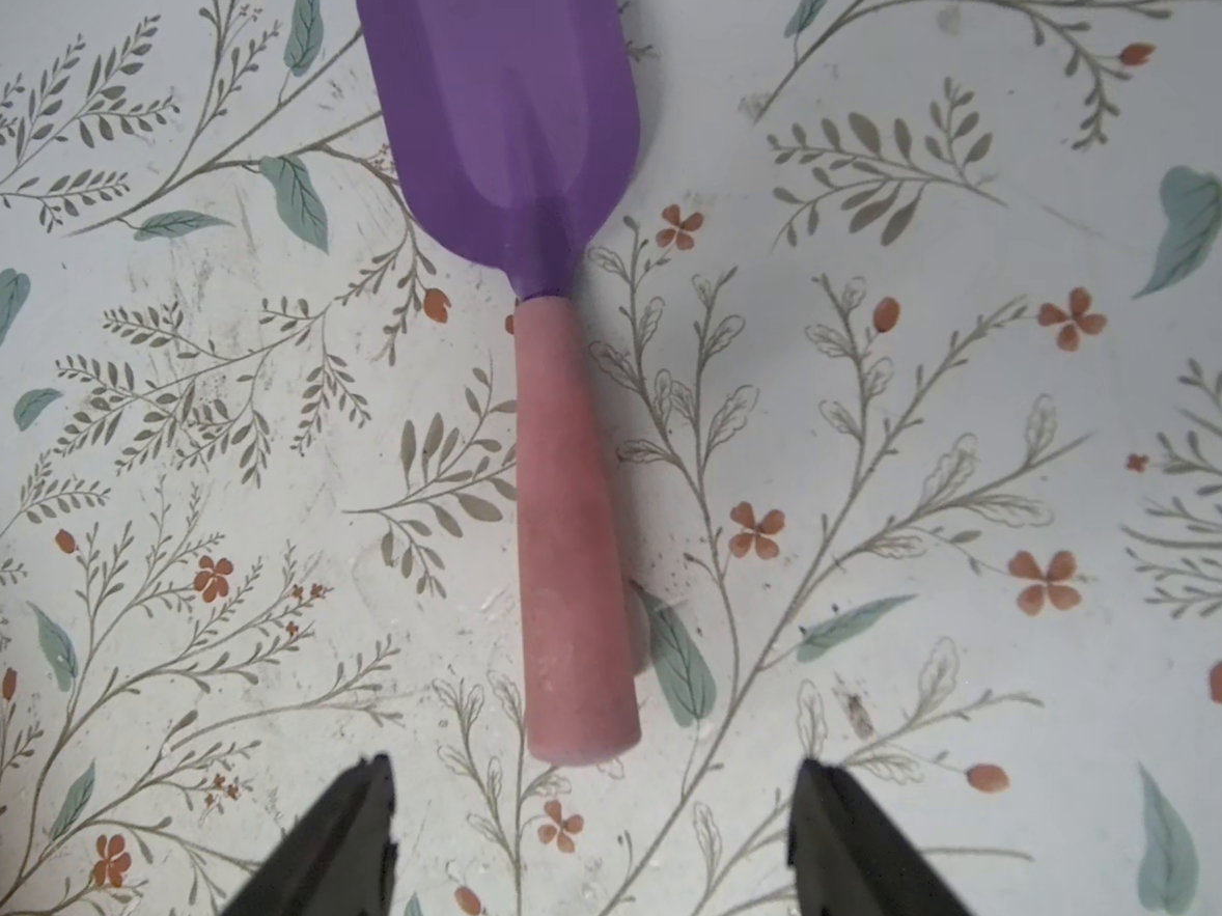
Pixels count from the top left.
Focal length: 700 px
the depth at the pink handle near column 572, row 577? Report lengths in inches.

6.2

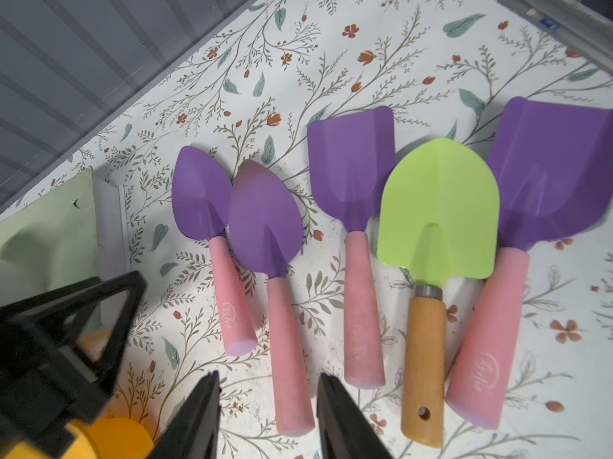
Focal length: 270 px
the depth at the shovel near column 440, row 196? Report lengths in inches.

8.0

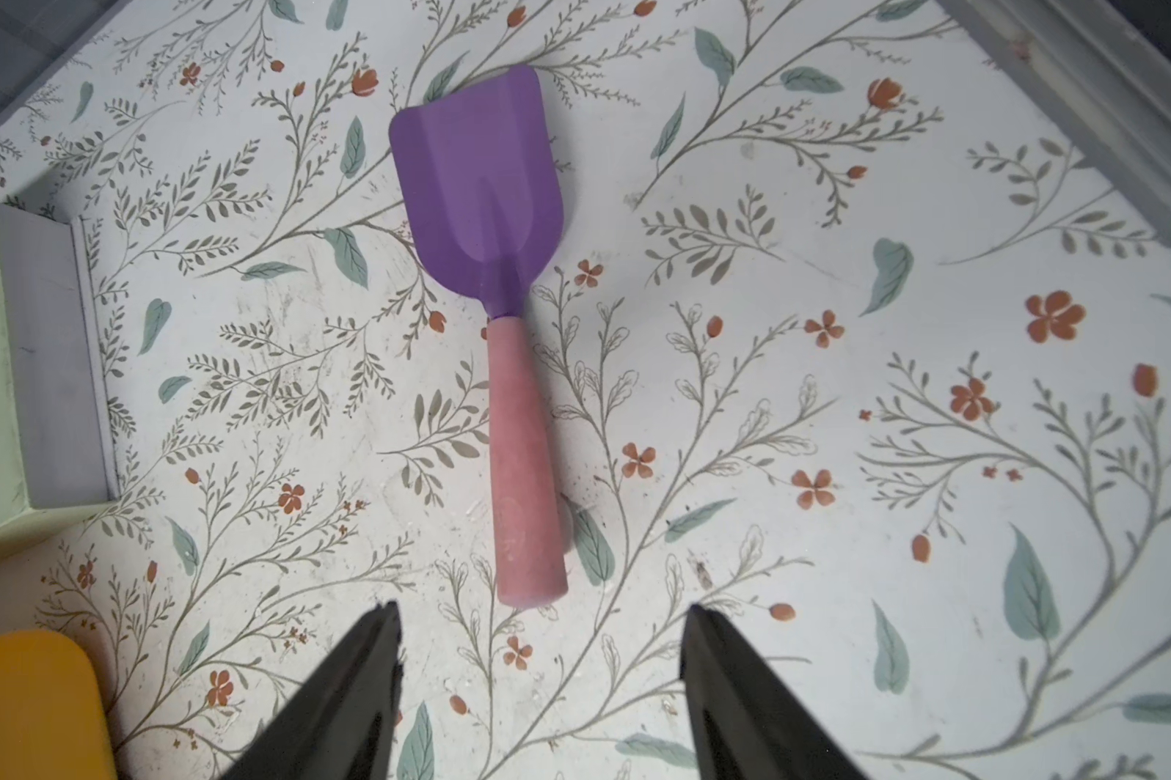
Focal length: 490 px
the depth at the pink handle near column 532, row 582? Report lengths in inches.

6.6

